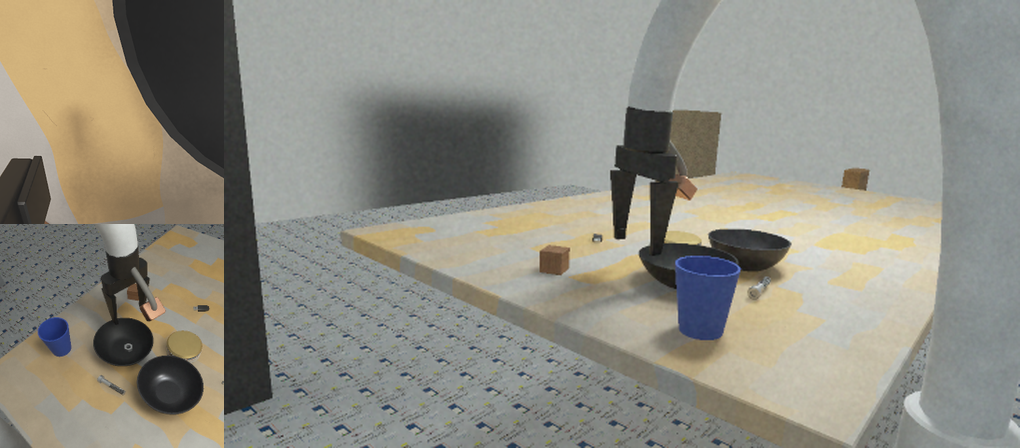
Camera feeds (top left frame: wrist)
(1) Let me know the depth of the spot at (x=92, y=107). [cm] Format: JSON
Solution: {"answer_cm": 15.7}
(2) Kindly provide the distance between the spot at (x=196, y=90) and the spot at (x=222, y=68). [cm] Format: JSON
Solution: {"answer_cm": 1.4}
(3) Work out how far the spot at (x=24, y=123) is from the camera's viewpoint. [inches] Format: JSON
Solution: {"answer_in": 6.5}
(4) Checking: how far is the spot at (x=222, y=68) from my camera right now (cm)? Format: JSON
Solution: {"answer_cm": 12.0}
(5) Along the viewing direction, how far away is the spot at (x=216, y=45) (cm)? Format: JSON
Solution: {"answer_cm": 11.7}
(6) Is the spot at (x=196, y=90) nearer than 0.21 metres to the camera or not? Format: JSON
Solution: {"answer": true}
